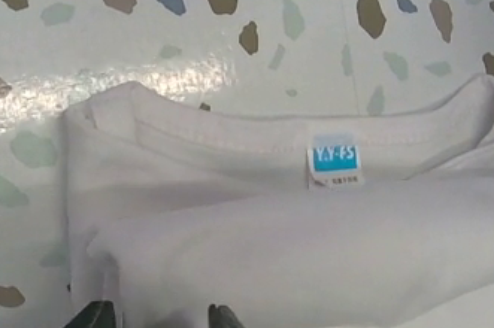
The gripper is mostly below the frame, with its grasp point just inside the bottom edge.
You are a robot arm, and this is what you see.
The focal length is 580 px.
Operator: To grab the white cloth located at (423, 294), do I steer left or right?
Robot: right
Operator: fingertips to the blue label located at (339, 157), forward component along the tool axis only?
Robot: 3.8 inches
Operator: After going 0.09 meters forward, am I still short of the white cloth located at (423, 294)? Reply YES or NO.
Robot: NO
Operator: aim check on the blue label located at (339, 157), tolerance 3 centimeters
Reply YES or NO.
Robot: NO
